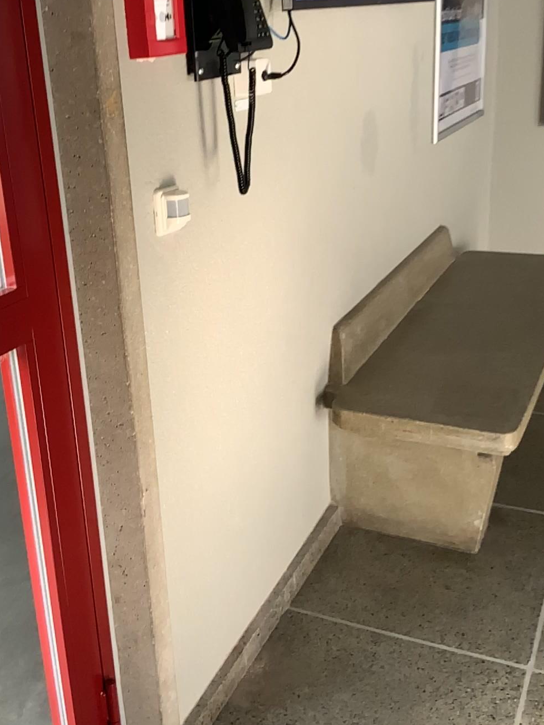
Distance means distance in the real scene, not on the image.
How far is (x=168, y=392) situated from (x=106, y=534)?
0.97 ft

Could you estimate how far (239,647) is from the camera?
2.21 meters

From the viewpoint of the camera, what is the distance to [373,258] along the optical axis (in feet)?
9.60

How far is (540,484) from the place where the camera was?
2.89m

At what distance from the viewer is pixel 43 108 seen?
136 cm

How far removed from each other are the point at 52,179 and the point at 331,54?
1216mm

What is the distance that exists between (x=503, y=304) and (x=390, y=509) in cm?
93

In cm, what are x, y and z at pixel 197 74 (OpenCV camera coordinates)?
(-14, -54, 164)

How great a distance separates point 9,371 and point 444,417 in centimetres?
130

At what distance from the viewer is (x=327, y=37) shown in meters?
2.33

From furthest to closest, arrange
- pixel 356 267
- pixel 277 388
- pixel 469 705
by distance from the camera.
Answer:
pixel 356 267 → pixel 277 388 → pixel 469 705

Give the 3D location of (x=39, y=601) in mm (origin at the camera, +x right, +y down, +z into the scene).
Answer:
(-404, 413, 1566)

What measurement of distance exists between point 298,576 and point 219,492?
57cm

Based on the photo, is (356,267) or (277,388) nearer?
(277,388)

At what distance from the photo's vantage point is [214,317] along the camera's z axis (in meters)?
1.91

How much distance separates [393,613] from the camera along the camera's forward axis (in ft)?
7.71

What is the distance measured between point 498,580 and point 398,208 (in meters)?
1.32

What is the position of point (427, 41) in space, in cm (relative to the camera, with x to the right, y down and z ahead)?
(57, -117, 320)

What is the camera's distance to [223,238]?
1899 millimetres

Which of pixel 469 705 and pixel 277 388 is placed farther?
pixel 277 388

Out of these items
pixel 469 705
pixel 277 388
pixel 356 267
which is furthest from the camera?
pixel 356 267

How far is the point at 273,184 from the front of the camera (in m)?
2.10
